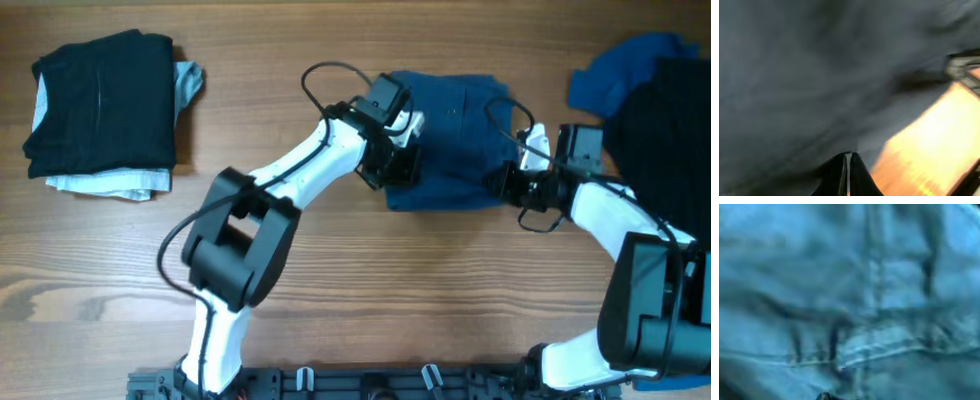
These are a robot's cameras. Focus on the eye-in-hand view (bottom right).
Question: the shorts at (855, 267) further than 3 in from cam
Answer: yes

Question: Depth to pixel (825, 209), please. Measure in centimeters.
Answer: 12.2

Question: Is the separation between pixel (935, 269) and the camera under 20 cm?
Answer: yes

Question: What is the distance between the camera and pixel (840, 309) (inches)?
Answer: 4.6

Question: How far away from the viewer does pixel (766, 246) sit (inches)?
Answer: 5.2

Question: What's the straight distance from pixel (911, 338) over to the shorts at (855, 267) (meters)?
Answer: 0.034

